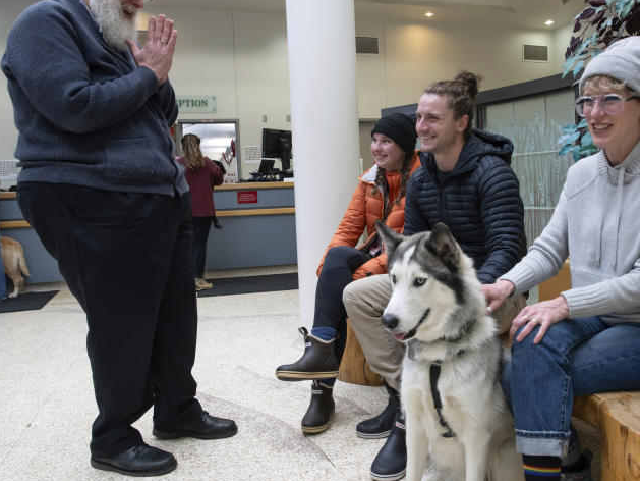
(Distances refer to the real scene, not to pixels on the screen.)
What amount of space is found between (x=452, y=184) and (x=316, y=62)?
1.50 meters

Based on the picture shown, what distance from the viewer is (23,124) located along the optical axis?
5.76 ft

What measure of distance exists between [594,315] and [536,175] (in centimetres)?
233

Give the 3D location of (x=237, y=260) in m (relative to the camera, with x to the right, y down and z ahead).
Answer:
(-1.00, 0.24, 6.34)

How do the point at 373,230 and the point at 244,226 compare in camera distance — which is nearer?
the point at 373,230

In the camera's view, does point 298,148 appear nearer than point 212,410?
No

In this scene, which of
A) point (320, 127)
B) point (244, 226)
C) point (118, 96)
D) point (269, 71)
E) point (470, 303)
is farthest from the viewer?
point (269, 71)

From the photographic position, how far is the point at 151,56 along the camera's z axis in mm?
1855

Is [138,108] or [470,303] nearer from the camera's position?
[470,303]

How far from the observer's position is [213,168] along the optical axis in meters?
5.94

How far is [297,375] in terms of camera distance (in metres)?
2.03

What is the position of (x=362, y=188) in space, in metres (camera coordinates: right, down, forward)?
(0.22, -0.27, 2.55)

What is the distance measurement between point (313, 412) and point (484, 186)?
1.17 meters

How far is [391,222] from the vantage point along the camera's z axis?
2.40 m

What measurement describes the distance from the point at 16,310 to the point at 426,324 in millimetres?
4880

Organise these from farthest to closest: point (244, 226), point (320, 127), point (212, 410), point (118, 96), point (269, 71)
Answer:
1. point (269, 71)
2. point (244, 226)
3. point (320, 127)
4. point (212, 410)
5. point (118, 96)

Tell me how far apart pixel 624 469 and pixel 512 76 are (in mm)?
10606

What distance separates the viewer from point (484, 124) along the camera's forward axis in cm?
387

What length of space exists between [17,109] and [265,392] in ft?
5.50

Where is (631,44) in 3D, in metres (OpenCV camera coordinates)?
(0.83, -0.52, 1.29)

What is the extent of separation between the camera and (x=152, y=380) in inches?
83.5

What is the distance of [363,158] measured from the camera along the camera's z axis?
1062cm

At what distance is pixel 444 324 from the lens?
54.4 inches
